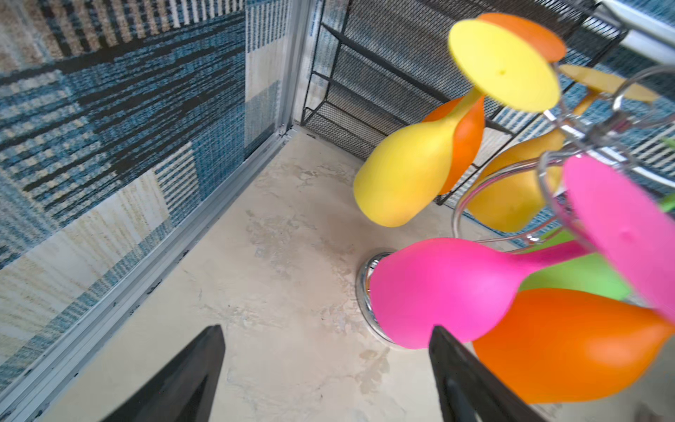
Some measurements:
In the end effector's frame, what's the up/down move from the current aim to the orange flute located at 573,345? Down 71 millimeters.
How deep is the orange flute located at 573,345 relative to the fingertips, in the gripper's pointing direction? About 45 millimeters.
